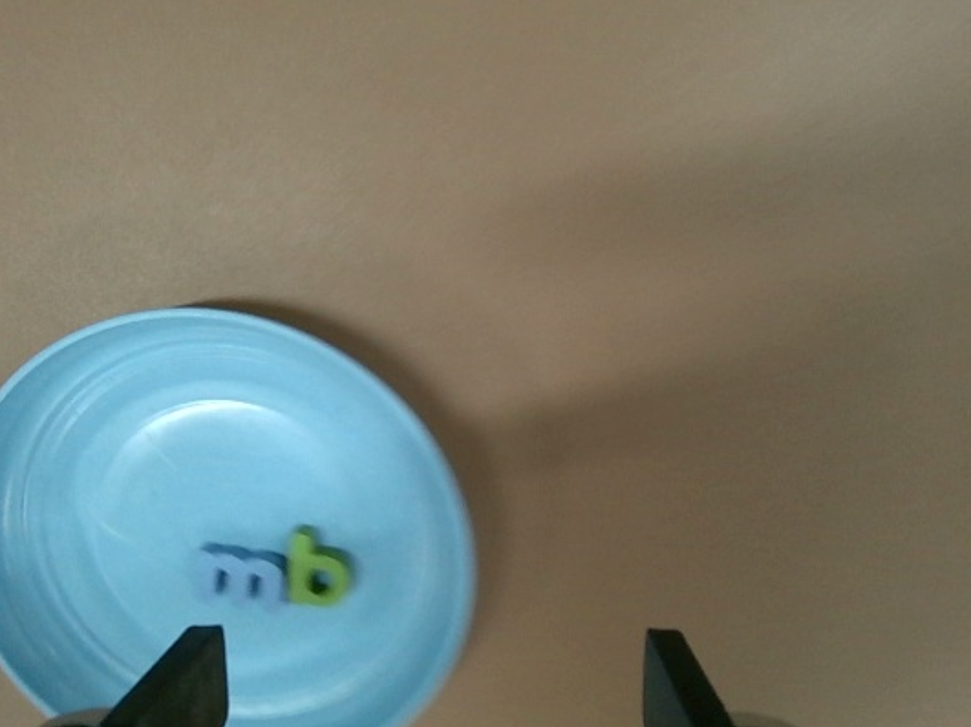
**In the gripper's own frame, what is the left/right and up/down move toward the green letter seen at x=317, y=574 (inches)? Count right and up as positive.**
[-2.3, -0.8]

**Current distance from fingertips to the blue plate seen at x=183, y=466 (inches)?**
6.6

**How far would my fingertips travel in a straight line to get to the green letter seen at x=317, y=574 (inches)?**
5.6

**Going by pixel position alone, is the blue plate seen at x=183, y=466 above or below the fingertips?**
above

